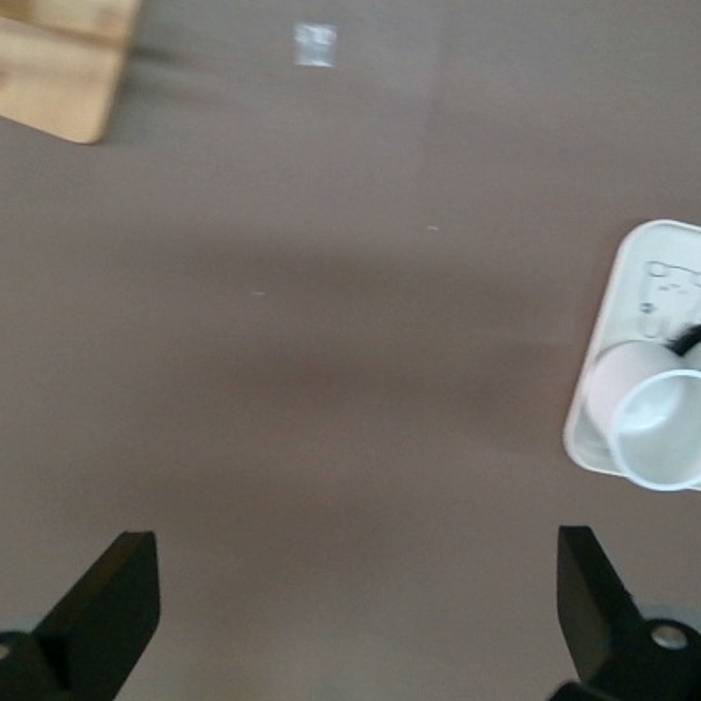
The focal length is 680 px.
In the end effector's own frame, reaching the small pale scrap takes a move of 2.2 inches left, 8.4 inches up and 13.8 inches forward.
